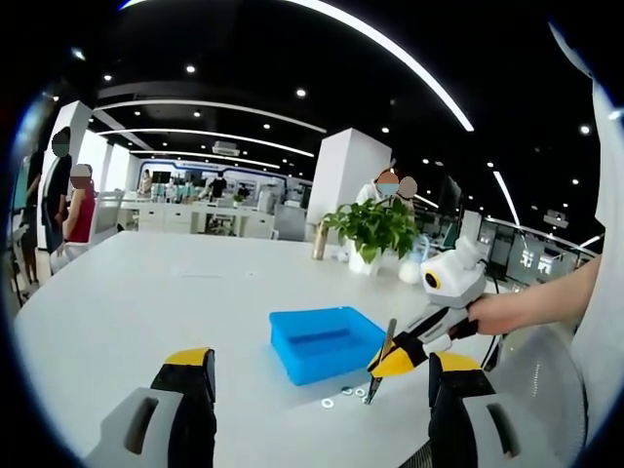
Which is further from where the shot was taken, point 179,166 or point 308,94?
point 179,166

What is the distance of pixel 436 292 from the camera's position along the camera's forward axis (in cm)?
23.6

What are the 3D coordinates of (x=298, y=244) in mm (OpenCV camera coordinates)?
(-152, -51, 1199)

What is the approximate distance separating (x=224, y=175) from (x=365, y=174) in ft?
11.054

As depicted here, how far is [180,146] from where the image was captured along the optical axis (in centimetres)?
378.3

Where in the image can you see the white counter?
(146, 303)

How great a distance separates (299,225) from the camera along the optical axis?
9.012 ft

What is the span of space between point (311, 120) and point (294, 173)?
1.857 meters

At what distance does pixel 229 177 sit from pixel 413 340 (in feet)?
16.975

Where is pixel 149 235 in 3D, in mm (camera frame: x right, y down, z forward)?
(-859, -86, 738)

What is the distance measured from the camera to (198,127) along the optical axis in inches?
122.16

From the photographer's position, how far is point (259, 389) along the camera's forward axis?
0.214 meters

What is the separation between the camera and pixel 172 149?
145.99 inches

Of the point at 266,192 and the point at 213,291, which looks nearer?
the point at 213,291

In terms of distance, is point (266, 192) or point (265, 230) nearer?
point (265, 230)

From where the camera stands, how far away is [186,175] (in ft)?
12.619

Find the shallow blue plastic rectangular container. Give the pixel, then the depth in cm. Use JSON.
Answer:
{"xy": [322, 335], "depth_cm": 36.0}

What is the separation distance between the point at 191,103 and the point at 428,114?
357.2cm

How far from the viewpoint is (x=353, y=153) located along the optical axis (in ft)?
9.412
